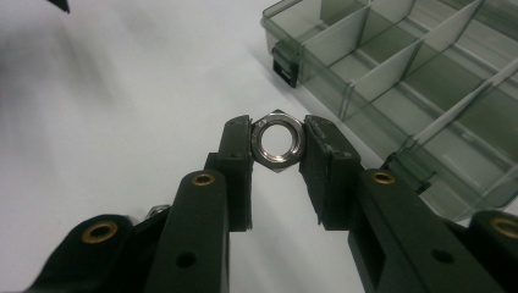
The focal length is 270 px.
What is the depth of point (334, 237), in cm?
16.2
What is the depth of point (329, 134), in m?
0.09
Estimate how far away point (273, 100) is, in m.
0.22
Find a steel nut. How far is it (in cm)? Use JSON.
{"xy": [275, 161], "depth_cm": 9.5}
